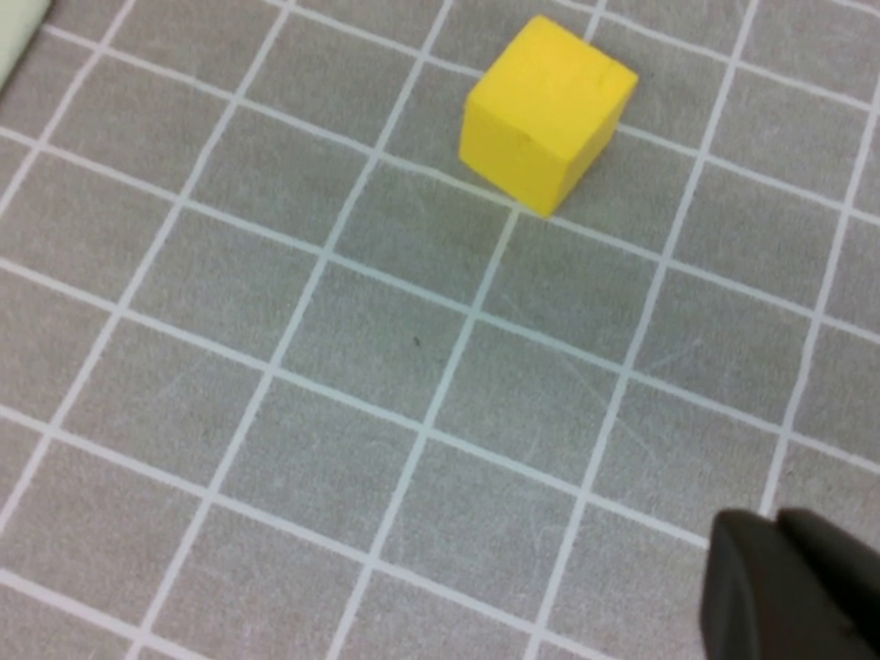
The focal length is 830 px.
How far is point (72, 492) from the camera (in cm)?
23.1
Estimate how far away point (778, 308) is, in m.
0.257
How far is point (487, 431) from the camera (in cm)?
24.1
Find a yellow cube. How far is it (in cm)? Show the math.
Pixel: (549, 112)
Opposite edges: (493, 185), (589, 44)
Apparent size = sqrt((589 - 493)^2 + (185 - 44)^2) = 171 px
True size: about 4.9 cm
Depth = focal length * true size / apparent size = 830 * 4.9 / 171 = 23.8 cm
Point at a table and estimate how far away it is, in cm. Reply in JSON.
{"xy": [277, 414], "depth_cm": 24.0}
